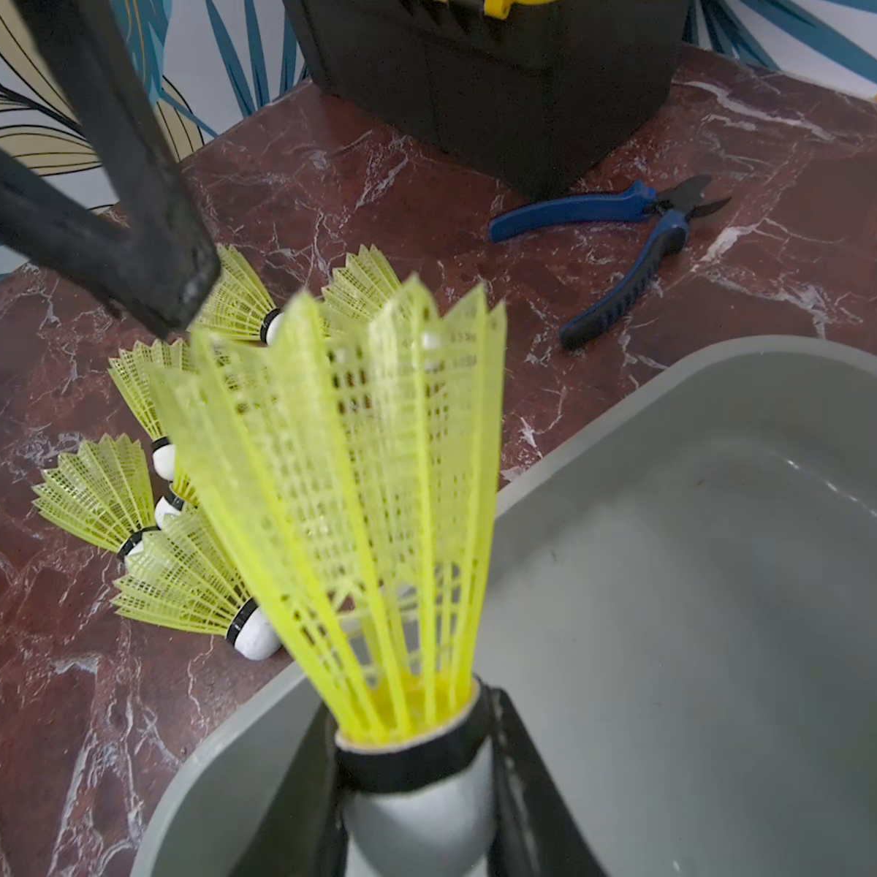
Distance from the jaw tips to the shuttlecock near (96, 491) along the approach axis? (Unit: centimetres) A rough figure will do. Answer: ~17 centimetres.
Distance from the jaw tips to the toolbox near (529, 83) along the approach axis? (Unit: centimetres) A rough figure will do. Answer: ~29 centimetres.
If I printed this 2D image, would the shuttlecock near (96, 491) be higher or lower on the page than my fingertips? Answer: Higher.
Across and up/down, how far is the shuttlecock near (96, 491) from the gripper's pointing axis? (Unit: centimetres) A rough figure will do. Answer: Left 18 centimetres / down 6 centimetres.
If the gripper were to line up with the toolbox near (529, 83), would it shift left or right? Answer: Right.
